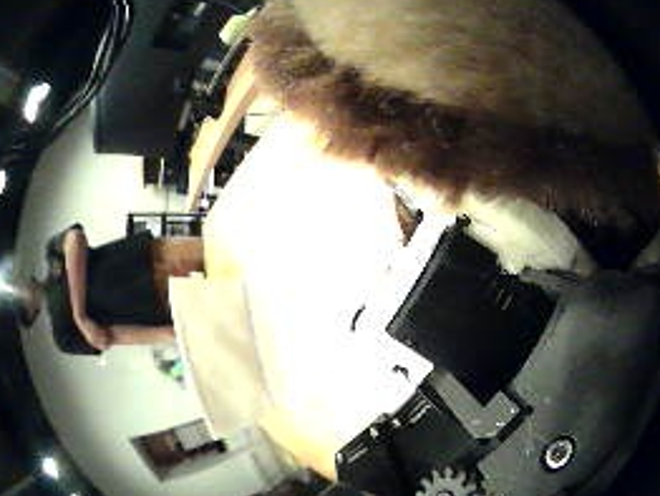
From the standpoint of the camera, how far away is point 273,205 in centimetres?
31.3

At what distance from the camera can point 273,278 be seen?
1.036 ft

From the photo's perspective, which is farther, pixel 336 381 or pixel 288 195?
pixel 288 195

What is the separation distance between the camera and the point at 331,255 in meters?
0.22

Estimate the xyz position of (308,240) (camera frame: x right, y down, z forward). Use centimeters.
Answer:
(-2.8, -1.0, 25.2)

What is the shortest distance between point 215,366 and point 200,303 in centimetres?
12.2

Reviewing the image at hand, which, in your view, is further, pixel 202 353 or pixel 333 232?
pixel 202 353

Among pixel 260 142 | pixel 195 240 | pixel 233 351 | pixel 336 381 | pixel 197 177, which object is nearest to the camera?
pixel 336 381

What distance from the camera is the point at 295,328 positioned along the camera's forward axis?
10.82 inches

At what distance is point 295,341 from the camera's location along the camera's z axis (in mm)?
275

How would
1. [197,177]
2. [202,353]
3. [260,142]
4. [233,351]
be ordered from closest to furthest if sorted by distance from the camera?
[202,353] → [233,351] → [260,142] → [197,177]

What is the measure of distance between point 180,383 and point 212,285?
2.73 meters

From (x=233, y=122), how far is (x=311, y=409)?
23.43 inches

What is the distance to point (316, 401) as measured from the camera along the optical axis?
0.25 metres

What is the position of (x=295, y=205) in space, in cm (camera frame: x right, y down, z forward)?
(-4.9, -6.2, 27.1)

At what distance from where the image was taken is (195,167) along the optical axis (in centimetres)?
60.8

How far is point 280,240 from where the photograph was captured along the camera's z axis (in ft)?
0.98

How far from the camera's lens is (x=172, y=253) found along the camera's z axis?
62.1 centimetres

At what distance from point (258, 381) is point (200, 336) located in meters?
0.15

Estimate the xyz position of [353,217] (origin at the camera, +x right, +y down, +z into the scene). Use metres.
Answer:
(0.026, -0.033, 0.203)

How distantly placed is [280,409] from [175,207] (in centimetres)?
323.5

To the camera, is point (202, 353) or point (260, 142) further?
point (260, 142)

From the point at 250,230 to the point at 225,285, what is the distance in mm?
123
